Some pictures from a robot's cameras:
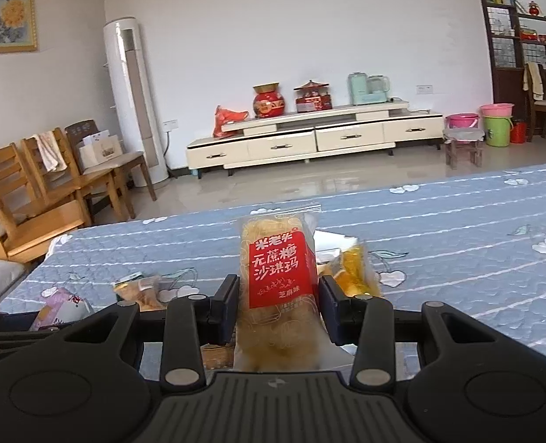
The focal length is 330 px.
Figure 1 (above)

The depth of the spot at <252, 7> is 2.4 meters.
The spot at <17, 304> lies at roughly 0.5 meters from the camera.
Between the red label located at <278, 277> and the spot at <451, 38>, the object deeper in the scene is the spot at <451, 38>.
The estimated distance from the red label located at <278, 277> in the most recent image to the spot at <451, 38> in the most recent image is 3.2 meters.
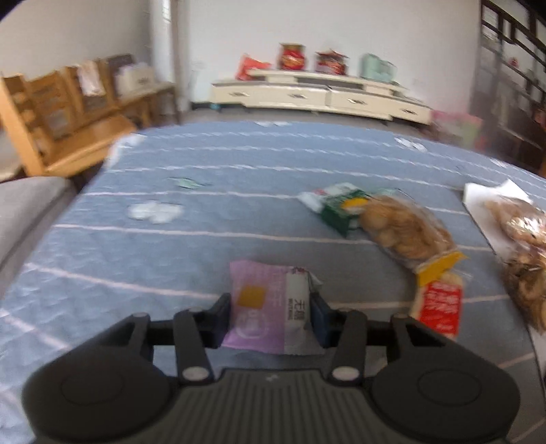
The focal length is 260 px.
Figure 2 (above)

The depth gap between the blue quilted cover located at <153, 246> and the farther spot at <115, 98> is 1.2 meters.
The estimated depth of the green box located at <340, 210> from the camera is 0.2 meters.
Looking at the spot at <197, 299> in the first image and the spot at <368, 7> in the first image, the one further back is the spot at <368, 7> in the first image.
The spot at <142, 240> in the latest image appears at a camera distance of 0.2 meters.
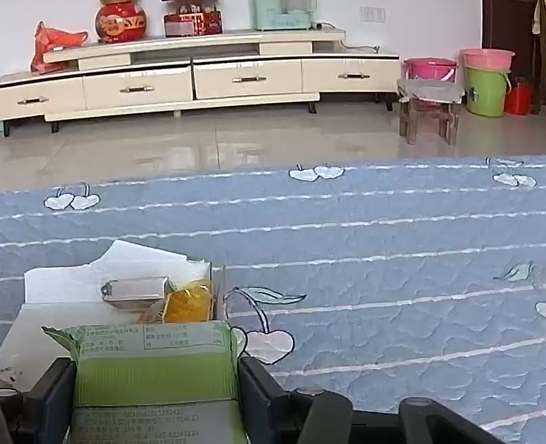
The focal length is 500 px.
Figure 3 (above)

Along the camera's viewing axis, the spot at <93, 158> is 2.2 meters out.
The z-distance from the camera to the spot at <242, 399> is 0.1 meters.
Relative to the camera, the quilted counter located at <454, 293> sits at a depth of 0.4 meters.
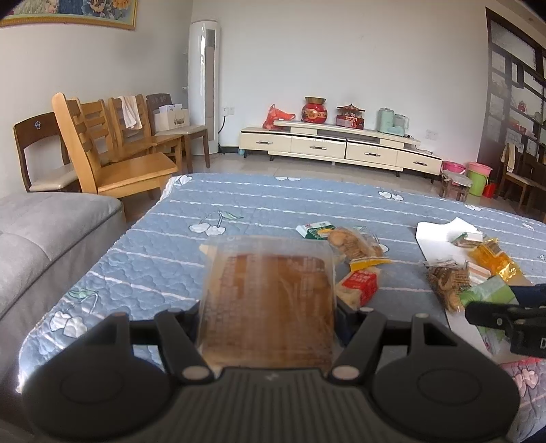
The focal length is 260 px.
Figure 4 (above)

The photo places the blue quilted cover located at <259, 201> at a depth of 0.5 meters.
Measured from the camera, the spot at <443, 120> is 2.2 meters away.
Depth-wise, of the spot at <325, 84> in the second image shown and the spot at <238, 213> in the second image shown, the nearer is the spot at <238, 213> in the second image shown.
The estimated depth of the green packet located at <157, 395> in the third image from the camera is 0.1 meters.
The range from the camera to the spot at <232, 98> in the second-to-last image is 2.6 meters.
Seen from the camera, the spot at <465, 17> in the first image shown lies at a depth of 2.2 meters.
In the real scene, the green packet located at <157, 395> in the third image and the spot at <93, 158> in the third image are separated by 2.2 meters, point to point.
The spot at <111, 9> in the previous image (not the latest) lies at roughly 2.4 meters from the camera.
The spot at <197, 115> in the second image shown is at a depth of 2.3 meters.
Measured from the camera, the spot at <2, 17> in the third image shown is 2.4 meters away.
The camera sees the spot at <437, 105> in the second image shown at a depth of 2.2 meters.
